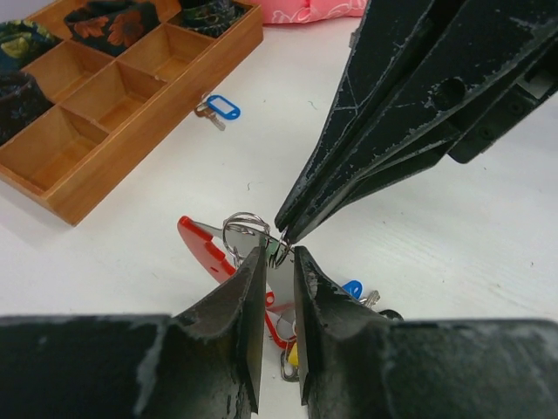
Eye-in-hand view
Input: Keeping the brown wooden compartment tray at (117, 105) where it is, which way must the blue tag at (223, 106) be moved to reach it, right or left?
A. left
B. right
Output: A. left
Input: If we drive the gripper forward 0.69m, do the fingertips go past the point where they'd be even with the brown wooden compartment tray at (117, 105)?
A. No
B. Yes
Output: B. Yes
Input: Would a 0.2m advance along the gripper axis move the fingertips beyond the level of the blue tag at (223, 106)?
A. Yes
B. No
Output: B. No
